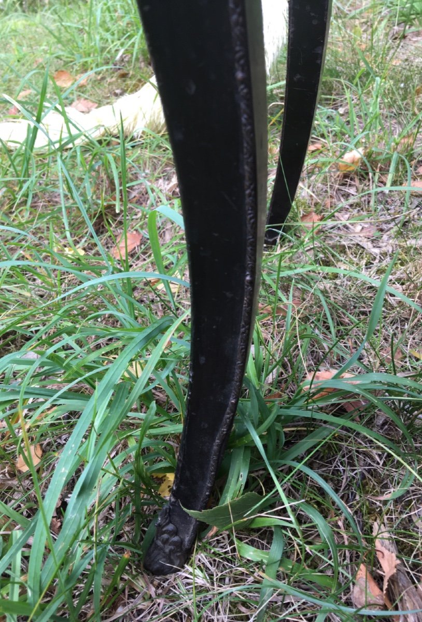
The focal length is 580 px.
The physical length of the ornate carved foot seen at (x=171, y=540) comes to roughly 6.1 centimetres.
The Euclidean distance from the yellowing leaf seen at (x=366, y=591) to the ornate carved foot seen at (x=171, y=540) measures 16.0 centimetres.
